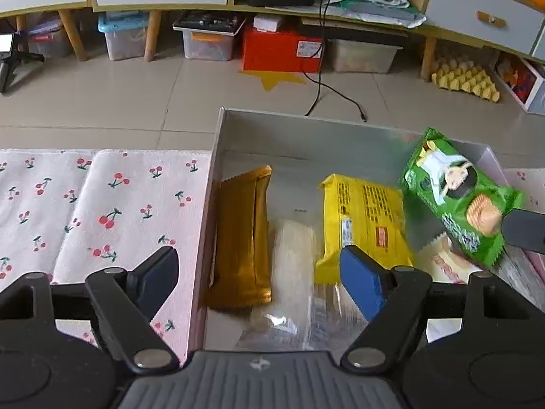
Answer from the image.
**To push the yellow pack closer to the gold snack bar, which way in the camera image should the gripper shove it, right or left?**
left

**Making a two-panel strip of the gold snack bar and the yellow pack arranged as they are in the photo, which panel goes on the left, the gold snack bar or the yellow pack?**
the gold snack bar

